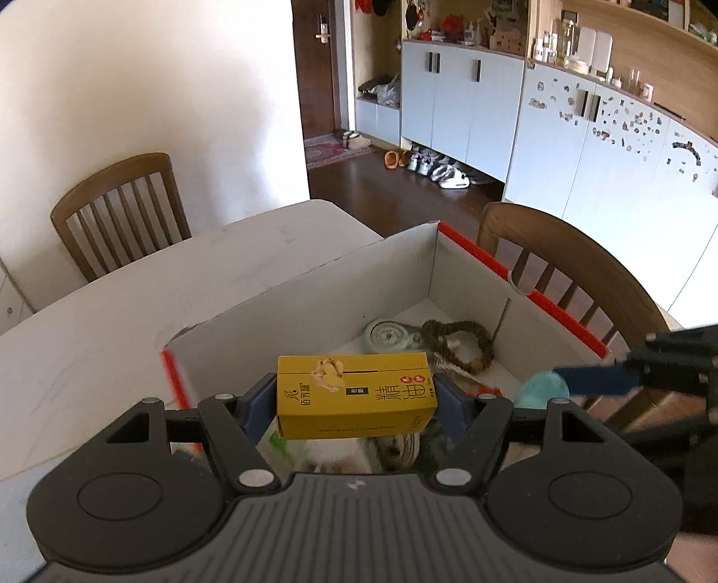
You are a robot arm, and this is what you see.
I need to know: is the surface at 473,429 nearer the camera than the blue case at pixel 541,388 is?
Yes
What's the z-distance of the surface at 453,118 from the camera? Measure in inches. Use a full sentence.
Measured from the camera, the surface at 453,118 is 75.2 inches away.
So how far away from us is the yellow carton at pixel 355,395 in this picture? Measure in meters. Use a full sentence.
From the viewpoint of this photo, the yellow carton at pixel 355,395 is 0.136 meters away.
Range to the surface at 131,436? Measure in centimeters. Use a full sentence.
From the lens, the surface at 131,436 is about 7.2 centimeters away.
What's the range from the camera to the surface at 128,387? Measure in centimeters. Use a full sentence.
The surface at 128,387 sits 31.5 centimeters from the camera.
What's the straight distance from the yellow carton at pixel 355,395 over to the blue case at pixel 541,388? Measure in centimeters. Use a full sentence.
distance from the yellow carton at pixel 355,395 to the blue case at pixel 541,388 is roughly 10.2 centimeters
